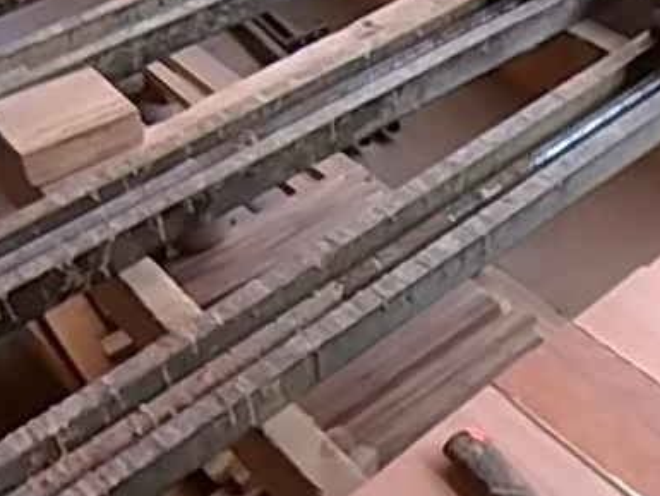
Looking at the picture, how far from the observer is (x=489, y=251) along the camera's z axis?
99.6 centimetres

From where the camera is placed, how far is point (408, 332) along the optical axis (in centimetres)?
150.3

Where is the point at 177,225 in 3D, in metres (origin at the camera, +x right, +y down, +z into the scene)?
(-0.157, -0.023, 1.077)

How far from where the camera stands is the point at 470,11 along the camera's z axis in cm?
123.7

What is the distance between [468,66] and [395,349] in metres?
0.459

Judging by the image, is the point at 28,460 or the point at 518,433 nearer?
the point at 518,433

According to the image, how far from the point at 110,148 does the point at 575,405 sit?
64.4 centimetres

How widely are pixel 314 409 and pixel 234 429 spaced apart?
1.822 ft

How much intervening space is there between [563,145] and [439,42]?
220 mm

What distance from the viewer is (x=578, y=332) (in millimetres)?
817

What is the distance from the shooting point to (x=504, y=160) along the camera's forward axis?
1.070 m

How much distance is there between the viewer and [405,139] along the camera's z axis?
2.250 m

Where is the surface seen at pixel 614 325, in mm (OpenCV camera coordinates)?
(224, 60, 819)

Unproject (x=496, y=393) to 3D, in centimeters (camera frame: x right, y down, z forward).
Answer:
(12.5, 10.9, 78.0)

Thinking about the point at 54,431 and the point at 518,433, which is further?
the point at 54,431

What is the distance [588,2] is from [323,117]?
38.7 cm

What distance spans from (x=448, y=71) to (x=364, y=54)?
3.98 inches

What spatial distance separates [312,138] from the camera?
1124 mm

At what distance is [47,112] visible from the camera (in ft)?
3.968

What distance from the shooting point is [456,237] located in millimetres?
979
